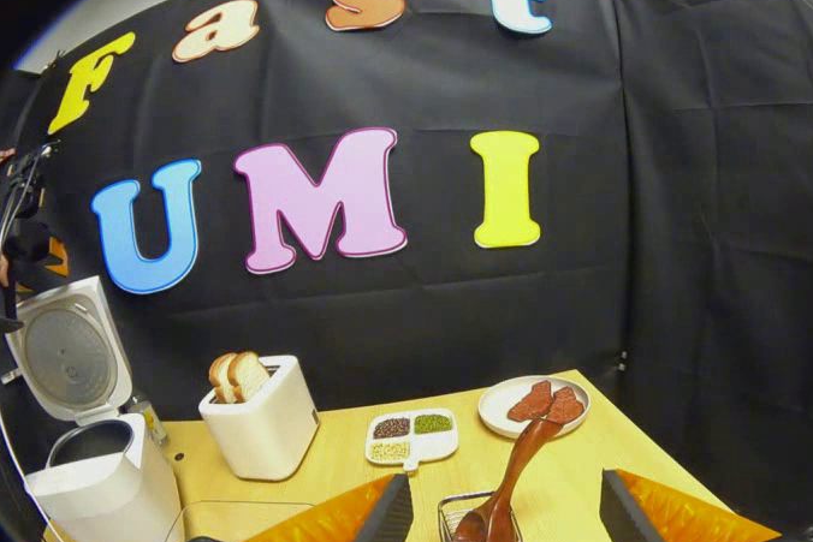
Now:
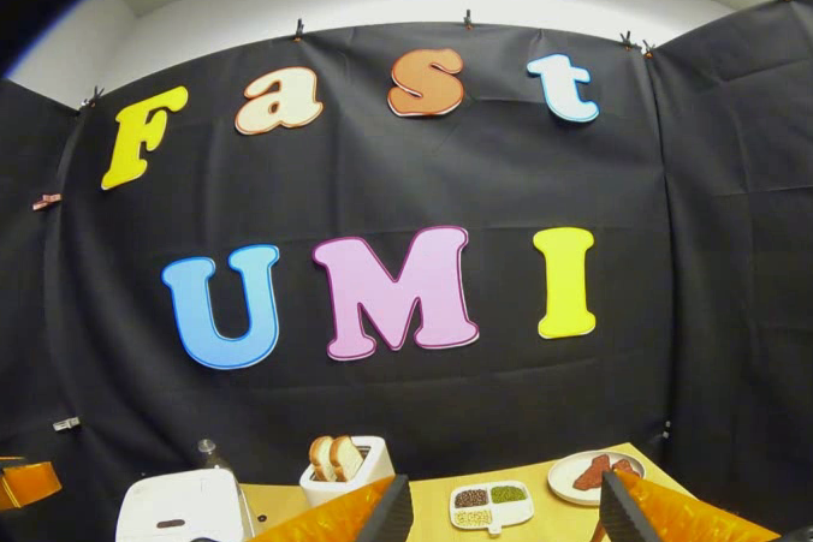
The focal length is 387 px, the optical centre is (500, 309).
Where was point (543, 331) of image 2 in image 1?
[480, 239]
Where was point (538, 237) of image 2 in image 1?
[476, 139]
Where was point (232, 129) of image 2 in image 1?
[169, 59]
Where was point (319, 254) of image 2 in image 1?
[240, 163]
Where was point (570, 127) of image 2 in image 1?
[519, 38]
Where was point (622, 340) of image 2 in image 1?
[570, 255]
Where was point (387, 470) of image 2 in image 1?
[300, 397]
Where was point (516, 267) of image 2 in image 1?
[451, 170]
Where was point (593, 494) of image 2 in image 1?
[527, 428]
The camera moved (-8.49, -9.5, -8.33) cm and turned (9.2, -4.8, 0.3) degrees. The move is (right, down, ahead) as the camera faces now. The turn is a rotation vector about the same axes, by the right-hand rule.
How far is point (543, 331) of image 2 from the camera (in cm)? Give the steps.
Match in image 1: (480, 239)
Lens distortion: too large to triangulate
Depth ≈ 97.6 cm
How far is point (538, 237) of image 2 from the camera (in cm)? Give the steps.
Match in image 1: (476, 139)
Lens distortion: too large to triangulate
Depth ≈ 96.7 cm
